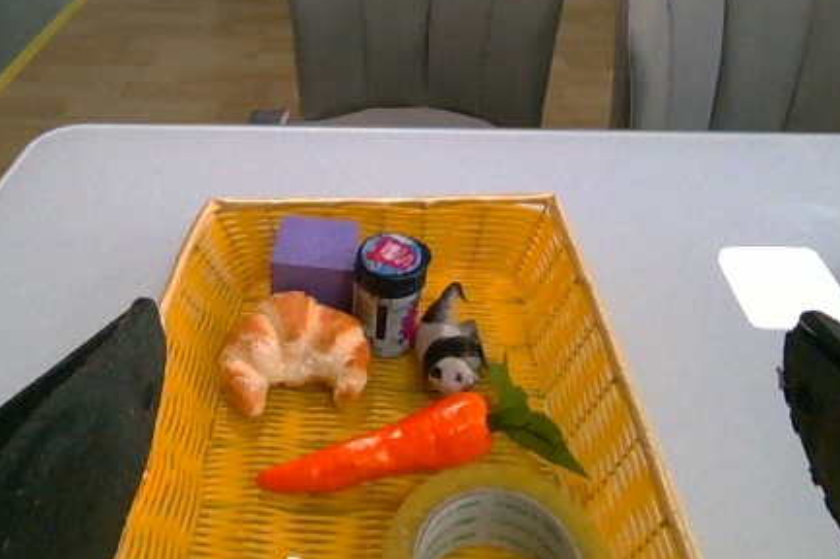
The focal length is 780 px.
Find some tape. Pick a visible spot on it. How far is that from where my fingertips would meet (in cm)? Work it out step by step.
Where the fingertips would meet: at (465, 333), depth ≈ 10.2 cm
Tape: at (503, 507), depth ≈ 39.9 cm
Forward = object depth - fingertip depth = 39.9 - 10.2 = 29.7 cm
Right of the fingertips ≈ 4.6 cm
Down from the fingertips ≈ 15.3 cm
Distance = √(forward² + right² + down²) = √(29.7² + 4.6² + 15.3²) = 33.7 cm
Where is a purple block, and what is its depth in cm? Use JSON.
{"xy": [313, 251], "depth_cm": 52.9}
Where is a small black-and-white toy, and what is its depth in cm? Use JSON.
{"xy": [447, 344], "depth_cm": 50.1}
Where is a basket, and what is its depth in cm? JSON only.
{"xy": [214, 548], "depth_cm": 41.1}
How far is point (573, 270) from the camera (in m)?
0.537
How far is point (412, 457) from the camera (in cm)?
43.8
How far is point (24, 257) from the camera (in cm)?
65.3
